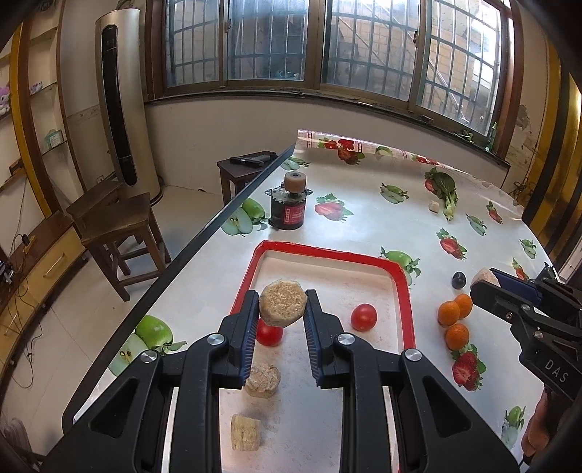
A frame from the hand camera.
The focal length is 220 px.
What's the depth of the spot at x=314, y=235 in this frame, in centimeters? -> Close to 36.6 cm.
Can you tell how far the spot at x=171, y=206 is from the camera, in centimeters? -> Looks like 171.0 cm.
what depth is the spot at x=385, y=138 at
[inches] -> Depth: 43.7 in.
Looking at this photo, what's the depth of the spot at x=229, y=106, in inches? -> 51.1 in, roughly.
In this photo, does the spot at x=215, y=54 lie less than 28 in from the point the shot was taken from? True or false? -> false
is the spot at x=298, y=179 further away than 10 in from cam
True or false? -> true
